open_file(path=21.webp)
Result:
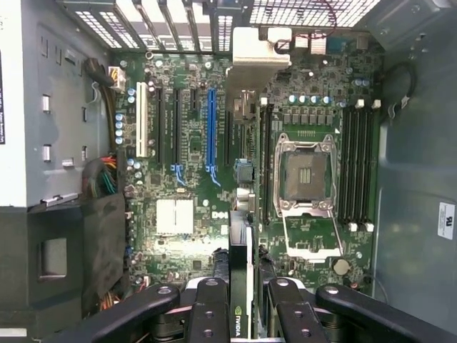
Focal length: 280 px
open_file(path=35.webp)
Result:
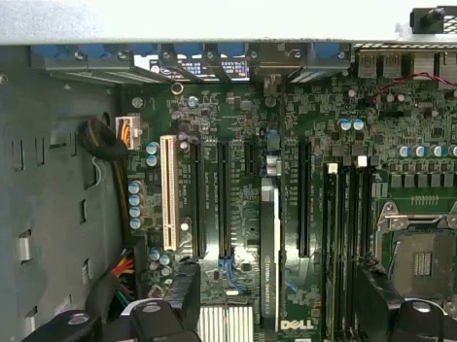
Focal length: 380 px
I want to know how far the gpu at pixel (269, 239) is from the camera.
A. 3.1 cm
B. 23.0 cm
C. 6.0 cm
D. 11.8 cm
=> B. 23.0 cm
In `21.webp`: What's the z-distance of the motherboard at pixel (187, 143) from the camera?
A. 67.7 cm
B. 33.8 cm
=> B. 33.8 cm
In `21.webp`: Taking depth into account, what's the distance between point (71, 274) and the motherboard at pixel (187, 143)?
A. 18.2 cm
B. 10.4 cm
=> A. 18.2 cm
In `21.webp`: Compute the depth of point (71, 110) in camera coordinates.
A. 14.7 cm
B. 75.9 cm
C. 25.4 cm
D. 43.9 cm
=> C. 25.4 cm
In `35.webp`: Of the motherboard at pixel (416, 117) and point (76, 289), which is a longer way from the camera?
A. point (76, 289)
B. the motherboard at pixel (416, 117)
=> B. the motherboard at pixel (416, 117)
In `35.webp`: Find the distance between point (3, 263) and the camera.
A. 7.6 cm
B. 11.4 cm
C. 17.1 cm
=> C. 17.1 cm
